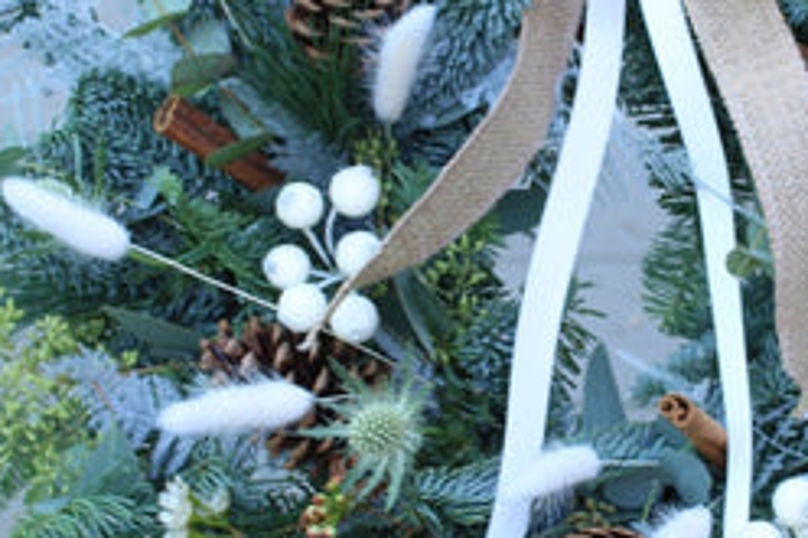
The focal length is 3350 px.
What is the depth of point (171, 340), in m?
1.090
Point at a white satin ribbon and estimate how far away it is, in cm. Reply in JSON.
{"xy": [571, 216], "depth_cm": 106.4}
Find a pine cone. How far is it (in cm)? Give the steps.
Pixel: (291, 366)
Endpoints: (223, 321), (343, 454)
Size in the image = √((343 - 223)² + (454 - 321)²) = 179 px
True size ≈ 5.7 cm
Depth = focal length · true size / size in the image = 3350 · 5.7 / 179 = 106.7 cm
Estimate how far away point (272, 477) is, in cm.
108.7
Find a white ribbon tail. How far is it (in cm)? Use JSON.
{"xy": [539, 330], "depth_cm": 106.9}
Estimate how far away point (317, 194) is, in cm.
107.0
